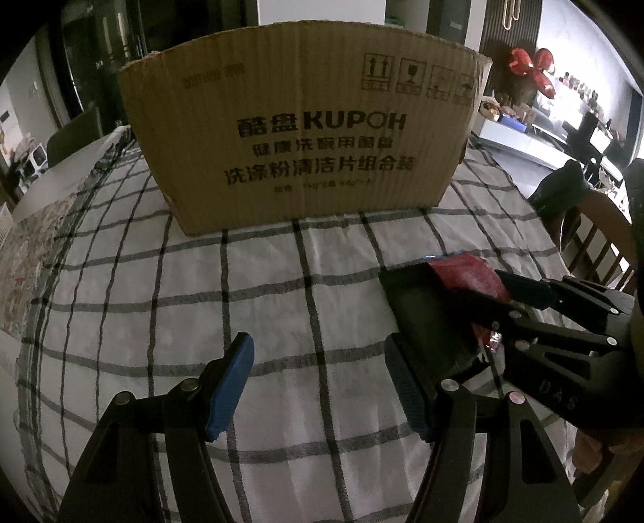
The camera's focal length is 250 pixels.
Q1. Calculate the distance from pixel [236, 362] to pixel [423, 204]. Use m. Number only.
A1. 0.192

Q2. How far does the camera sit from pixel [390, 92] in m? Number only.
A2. 0.110

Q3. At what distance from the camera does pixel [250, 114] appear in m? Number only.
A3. 0.112

